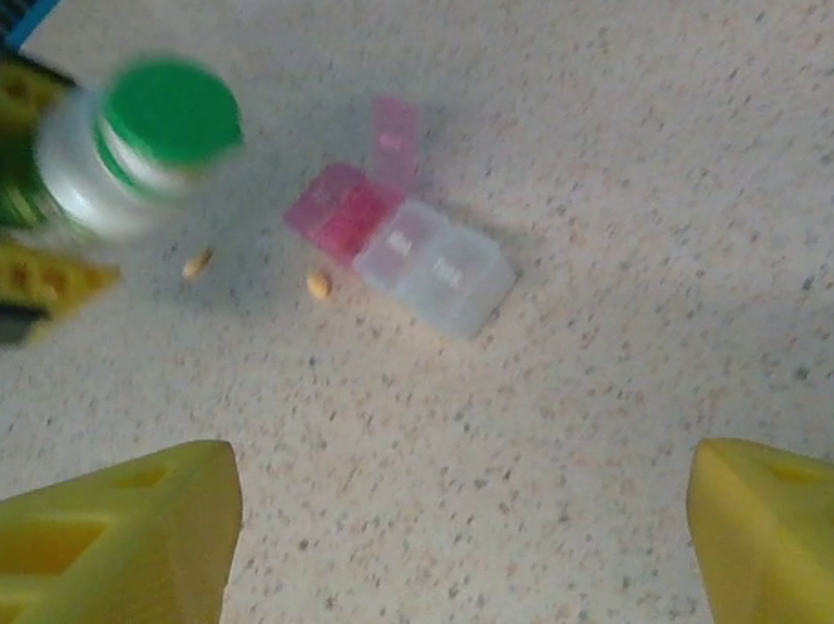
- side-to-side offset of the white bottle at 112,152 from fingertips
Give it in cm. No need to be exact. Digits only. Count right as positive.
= -10
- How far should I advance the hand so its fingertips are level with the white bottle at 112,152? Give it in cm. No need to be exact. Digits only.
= 13
